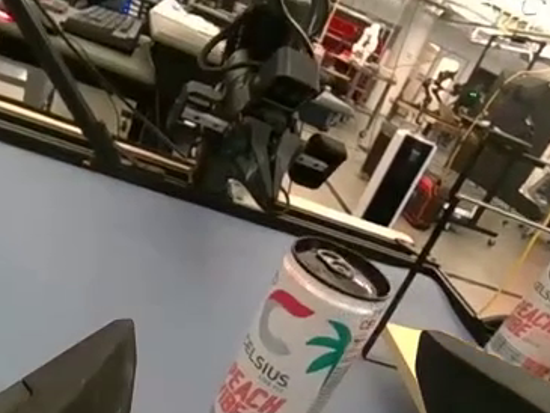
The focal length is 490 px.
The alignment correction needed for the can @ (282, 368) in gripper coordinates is 0.010 m right and 0.077 m down.
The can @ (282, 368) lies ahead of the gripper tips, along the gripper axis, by 0.114 m.
